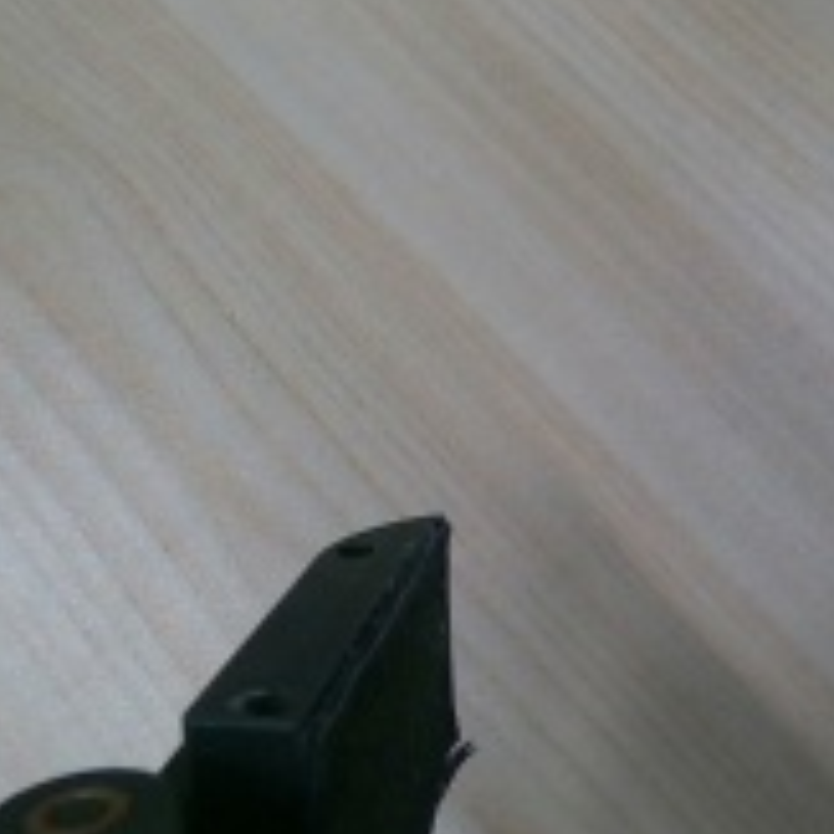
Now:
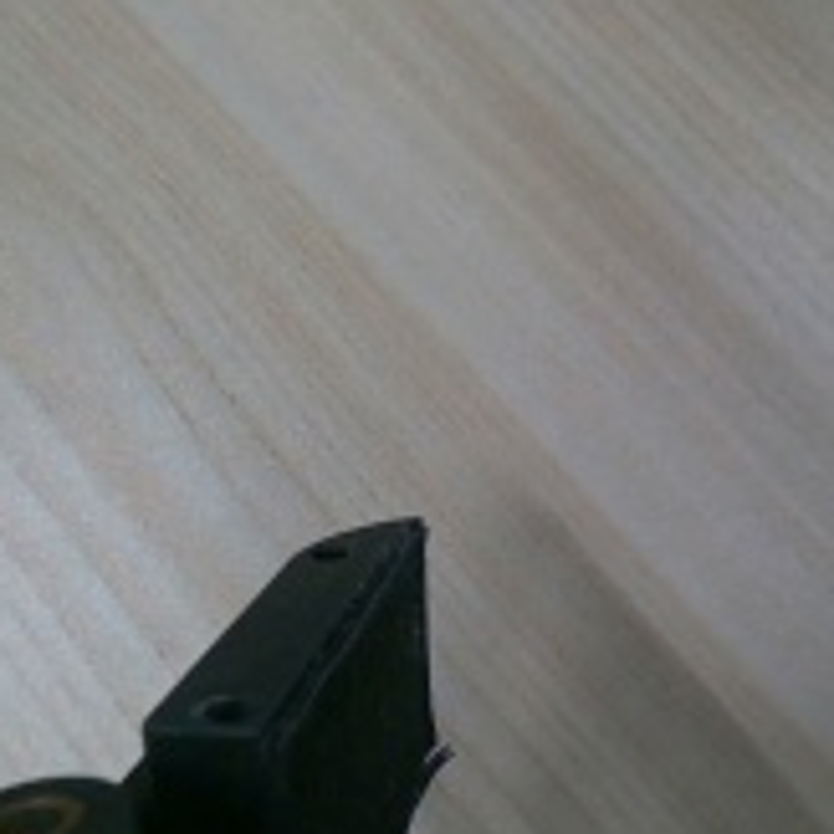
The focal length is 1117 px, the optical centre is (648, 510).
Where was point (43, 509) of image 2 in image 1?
[61, 423]
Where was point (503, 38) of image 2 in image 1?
out of view
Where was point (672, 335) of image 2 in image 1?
[633, 250]
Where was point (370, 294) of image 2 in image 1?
[357, 222]
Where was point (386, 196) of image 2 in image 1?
[370, 136]
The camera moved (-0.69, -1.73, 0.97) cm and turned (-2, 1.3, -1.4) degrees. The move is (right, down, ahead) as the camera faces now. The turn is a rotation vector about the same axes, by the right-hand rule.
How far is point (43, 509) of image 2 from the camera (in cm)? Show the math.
Same point in image 1: (61, 423)
Lens distortion: small
Without the rotation = (61, 423) rotated by (2, -1.3, 1.4) degrees = (29, 367)
Shift in y = 367 − 509 = -142 px
Pixels from centre = 367 − 510 = -143 px
Depth = (focal length × move down − pixels from centre × move ahead) / shift = (1117 × (-1.73) − (-143) × 0.97) / (-142) = (-1932.41 − (-138.71)) / (-142) = -1793.7 / (-142) = 12.6 cm
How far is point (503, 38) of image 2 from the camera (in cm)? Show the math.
Same point in image 1: out of view, so can't triangulate
Estimated depth ≈ 13.6 cm
